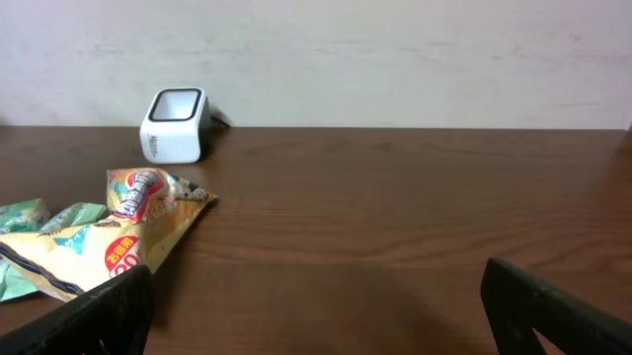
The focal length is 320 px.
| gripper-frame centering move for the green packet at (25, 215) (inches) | left: 12.3 / down: 4.3 |
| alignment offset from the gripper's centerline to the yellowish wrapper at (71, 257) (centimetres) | left: 17.3 / down: 7.6 |
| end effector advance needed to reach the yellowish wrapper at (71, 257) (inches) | 4.3 |
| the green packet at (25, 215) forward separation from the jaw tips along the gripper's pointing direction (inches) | 8.7 |
